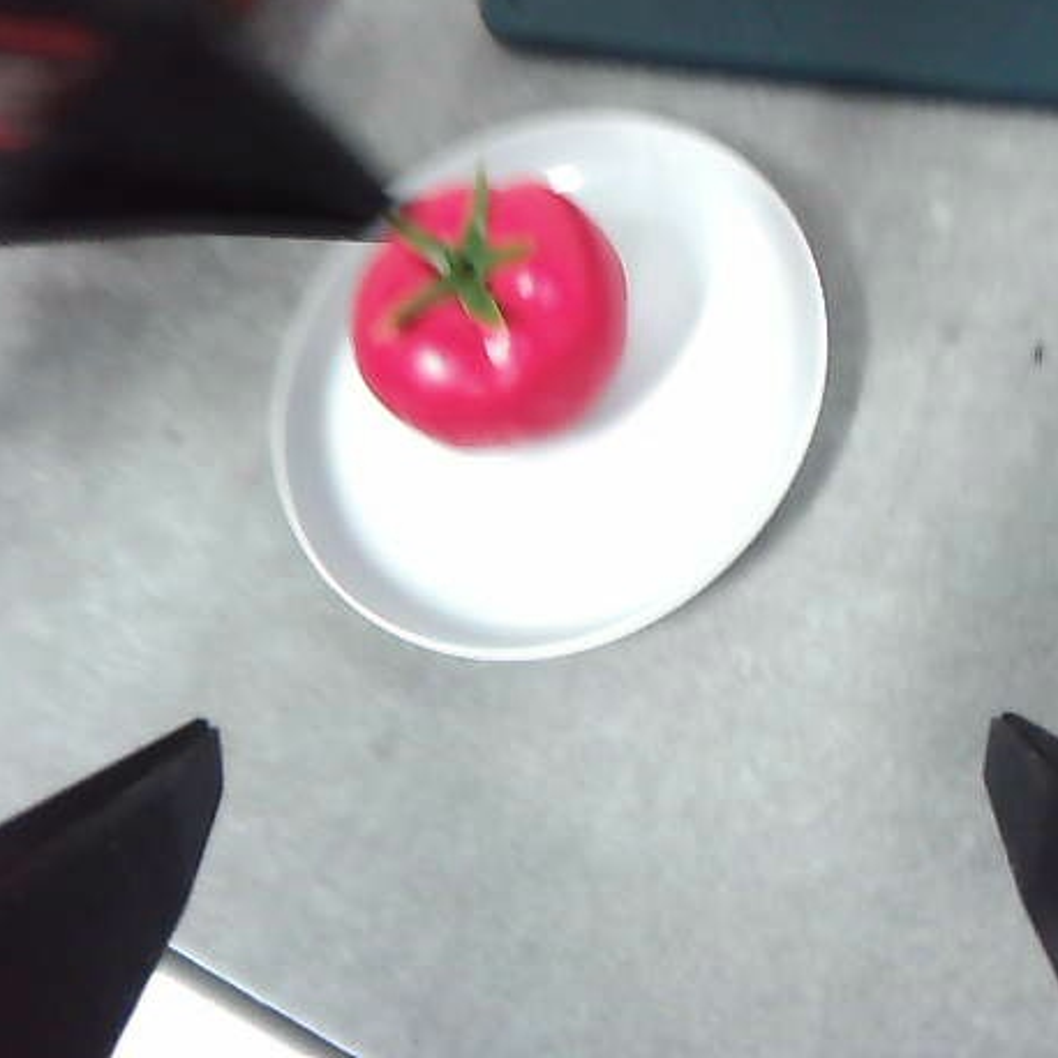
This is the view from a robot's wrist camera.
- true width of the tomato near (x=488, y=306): 80 mm.
